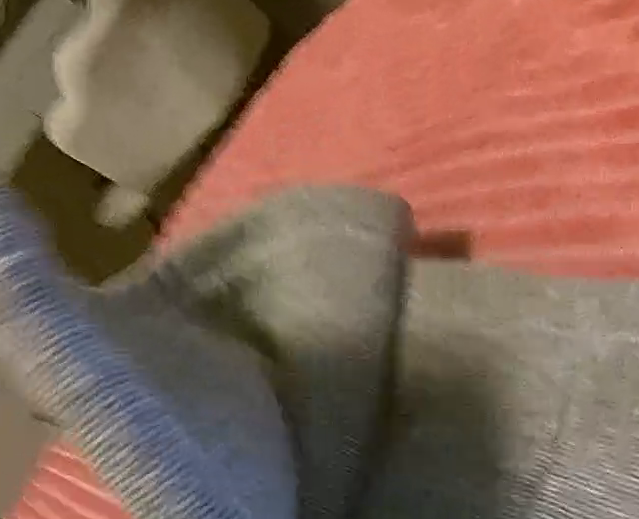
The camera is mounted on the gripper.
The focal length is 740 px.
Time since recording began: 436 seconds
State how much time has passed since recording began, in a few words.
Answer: 436 seconds
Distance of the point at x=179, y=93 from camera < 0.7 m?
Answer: Nope
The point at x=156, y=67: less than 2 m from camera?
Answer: Yep
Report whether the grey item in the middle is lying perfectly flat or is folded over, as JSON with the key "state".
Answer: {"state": "folded over"}
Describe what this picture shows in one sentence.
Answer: A blurry close-up shows rumpled grey fabric with a bluish ribbed strip at the left, lying over a coral-red ridged surface, with a pale object in the upper left.
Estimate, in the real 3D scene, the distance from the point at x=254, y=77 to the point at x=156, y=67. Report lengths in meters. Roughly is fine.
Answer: 0.2 m
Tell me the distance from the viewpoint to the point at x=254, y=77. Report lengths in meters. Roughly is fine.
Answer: 1.3 m
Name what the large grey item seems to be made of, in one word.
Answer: Fabric
